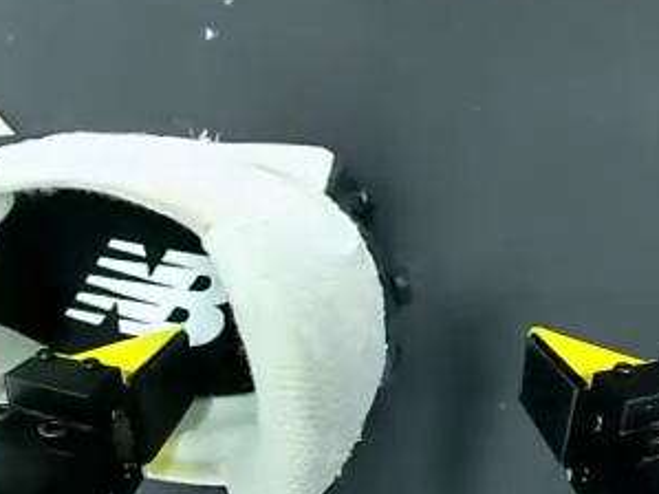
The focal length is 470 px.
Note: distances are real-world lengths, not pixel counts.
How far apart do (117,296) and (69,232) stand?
26 mm

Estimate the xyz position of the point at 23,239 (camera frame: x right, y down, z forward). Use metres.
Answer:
(-0.102, 0.002, 0.132)

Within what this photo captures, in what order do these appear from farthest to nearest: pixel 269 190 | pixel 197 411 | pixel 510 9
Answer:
pixel 510 9 > pixel 197 411 > pixel 269 190

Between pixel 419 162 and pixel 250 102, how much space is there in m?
0.07

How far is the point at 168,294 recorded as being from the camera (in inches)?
5.28

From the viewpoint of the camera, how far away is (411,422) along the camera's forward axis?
18.4cm

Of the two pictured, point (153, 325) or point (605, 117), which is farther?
point (605, 117)

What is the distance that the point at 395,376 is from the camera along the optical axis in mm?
180

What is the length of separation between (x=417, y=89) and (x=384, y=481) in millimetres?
166

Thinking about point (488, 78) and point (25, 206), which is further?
point (488, 78)

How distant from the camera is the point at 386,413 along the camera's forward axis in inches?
7.21

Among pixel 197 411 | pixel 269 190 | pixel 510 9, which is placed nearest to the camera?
pixel 269 190

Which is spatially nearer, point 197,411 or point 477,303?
point 197,411

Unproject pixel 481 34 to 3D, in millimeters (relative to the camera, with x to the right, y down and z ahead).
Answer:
(59, -82, 162)

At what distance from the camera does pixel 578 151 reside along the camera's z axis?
0.555 ft

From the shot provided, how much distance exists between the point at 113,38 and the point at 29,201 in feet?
0.25

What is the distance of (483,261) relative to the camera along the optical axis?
0.573ft

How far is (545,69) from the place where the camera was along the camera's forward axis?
0.16 metres

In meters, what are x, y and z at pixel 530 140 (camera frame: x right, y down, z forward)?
(0.079, -0.040, 0.168)

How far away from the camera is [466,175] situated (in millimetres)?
170

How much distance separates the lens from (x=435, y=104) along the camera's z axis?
0.545ft

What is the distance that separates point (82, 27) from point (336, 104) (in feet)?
0.37

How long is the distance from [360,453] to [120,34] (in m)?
0.20
